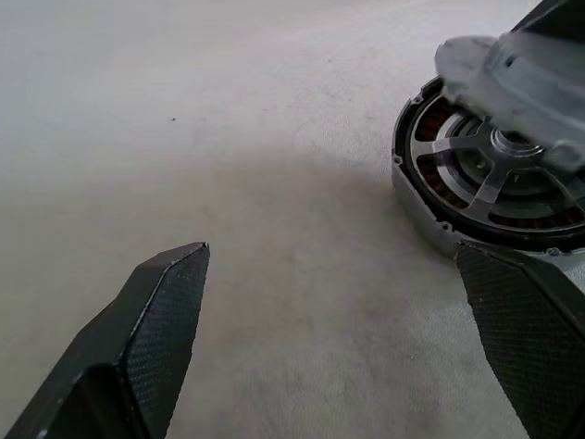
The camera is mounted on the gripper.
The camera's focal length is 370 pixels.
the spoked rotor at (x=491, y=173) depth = 12.5 centimeters
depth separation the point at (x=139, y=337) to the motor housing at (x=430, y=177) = 7.3 centimeters
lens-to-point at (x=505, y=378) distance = 7.7 centimeters
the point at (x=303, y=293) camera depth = 13.5 centimeters
